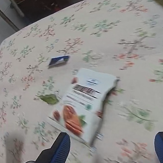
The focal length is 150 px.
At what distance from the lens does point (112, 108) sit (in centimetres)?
18.5

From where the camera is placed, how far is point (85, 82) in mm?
207

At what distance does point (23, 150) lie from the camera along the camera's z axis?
228 mm

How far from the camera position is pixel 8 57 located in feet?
1.254

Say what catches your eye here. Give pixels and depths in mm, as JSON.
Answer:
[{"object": "small packet", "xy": [85, 104], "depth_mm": 188}]

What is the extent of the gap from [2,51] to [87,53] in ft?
1.048

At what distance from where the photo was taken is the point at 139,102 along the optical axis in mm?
171

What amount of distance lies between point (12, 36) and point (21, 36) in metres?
0.056

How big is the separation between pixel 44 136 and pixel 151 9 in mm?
283

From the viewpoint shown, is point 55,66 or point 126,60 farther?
point 55,66

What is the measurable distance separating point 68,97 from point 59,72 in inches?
2.73

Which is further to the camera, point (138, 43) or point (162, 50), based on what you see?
point (138, 43)

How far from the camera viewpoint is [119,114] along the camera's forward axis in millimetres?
177

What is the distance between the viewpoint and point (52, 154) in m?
0.087

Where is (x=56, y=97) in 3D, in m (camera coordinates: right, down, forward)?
(-0.041, 0.024, 0.239)

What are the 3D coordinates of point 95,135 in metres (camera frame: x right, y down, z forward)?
(0.016, 0.066, 0.179)

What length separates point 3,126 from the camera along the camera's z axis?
0.283 metres
